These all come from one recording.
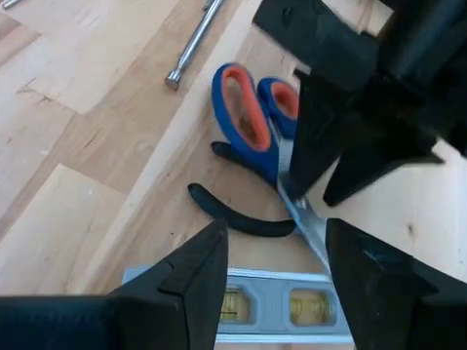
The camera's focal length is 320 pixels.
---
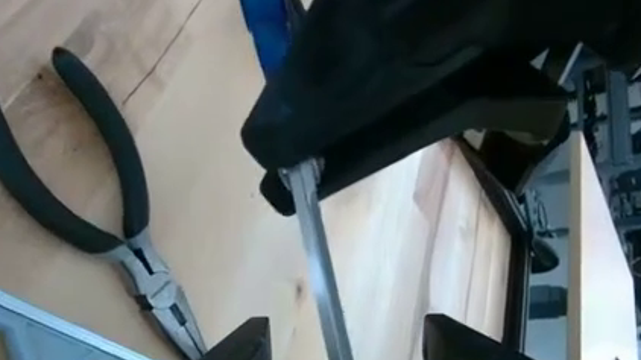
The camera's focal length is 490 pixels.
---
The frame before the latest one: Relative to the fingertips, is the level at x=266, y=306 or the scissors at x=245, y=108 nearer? the level
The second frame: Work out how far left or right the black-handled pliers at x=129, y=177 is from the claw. 8.1 cm left
